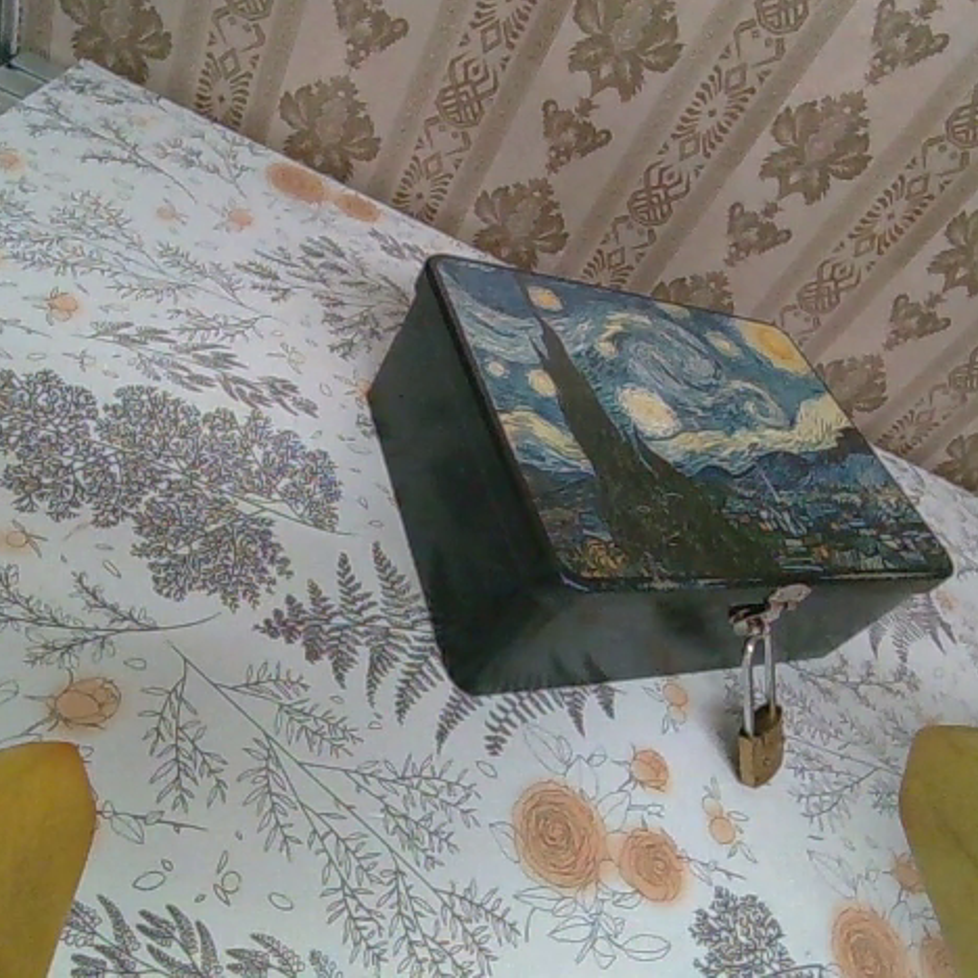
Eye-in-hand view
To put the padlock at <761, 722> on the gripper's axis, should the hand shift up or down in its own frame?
down
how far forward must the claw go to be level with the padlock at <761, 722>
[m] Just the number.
0.208
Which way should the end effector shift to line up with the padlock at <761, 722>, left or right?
right
